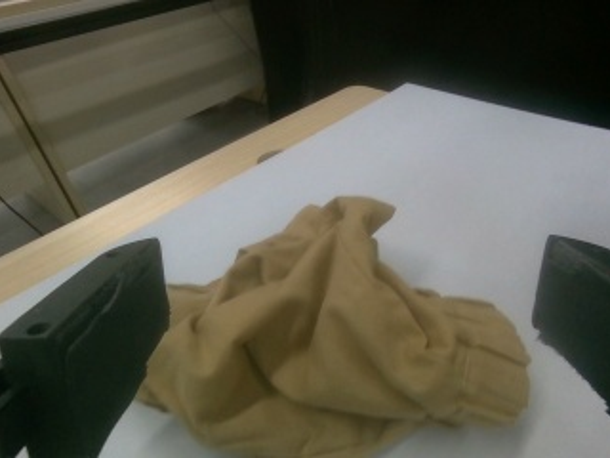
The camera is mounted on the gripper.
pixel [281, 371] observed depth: 9 in
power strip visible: false
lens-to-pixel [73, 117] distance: 51 in
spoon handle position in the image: not found
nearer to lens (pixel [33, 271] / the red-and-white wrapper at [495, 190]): not in this picture
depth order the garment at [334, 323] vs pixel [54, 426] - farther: the garment at [334, 323]
